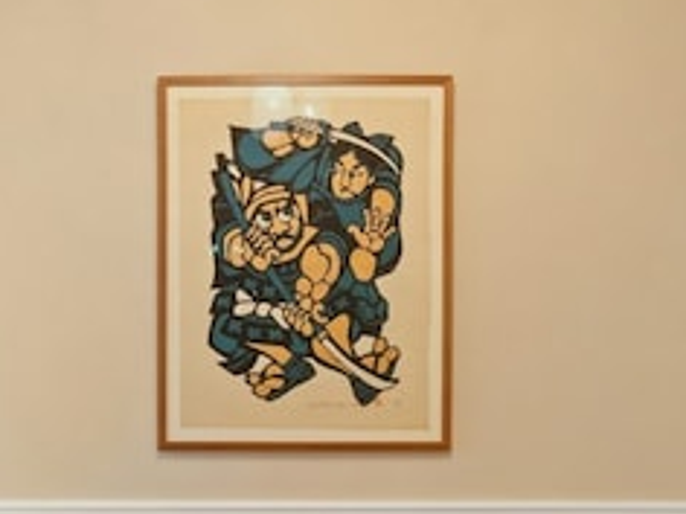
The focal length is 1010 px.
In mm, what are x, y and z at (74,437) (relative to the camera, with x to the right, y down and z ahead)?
(-751, 508, 2808)

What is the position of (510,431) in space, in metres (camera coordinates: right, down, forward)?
(0.47, 0.49, 2.79)

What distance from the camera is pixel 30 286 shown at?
2.85m

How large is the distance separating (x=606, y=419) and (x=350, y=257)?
0.85m

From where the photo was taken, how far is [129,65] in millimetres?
2916

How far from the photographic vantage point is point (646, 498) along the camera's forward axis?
109 inches

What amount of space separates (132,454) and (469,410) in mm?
953

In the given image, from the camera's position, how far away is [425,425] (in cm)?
279

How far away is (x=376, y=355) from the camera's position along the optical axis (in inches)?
111

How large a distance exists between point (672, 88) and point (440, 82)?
0.65m

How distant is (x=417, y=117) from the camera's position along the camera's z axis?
2.87m

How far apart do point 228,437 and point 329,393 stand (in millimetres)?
309

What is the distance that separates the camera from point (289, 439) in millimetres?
2795

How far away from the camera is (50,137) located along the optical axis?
9.50 ft

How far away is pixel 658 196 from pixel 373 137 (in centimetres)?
81

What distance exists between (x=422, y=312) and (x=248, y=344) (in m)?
0.49

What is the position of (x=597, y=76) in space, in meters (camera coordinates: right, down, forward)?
(0.71, -0.49, 2.89)

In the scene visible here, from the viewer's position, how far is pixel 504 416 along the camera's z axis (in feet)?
9.18
